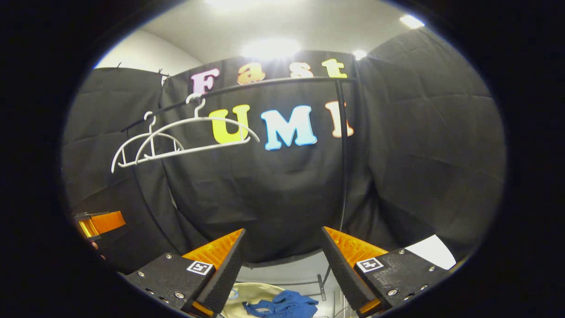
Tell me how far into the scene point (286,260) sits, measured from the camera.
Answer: Roughly 105.8 cm.
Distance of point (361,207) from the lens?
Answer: Depth: 116.6 cm.
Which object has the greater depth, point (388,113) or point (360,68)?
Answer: Point (360,68) lies farther out.
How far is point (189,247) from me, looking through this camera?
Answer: Approximately 91.1 cm.
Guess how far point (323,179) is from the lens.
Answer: Depth: 109.0 cm.
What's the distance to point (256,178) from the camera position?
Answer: Depth: 107.0 cm.
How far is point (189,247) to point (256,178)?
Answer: My estimate is 98.5 cm.
